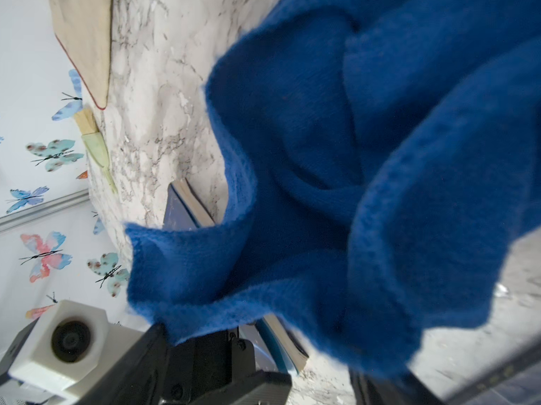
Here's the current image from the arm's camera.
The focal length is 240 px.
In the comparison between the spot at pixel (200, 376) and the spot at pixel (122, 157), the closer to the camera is the spot at pixel (200, 376).
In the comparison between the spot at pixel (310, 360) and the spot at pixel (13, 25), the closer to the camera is the spot at pixel (310, 360).
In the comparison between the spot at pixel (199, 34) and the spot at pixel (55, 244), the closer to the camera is the spot at pixel (199, 34).
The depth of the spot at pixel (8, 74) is 13 in.
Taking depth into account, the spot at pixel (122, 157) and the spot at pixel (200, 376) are 13 in apart.
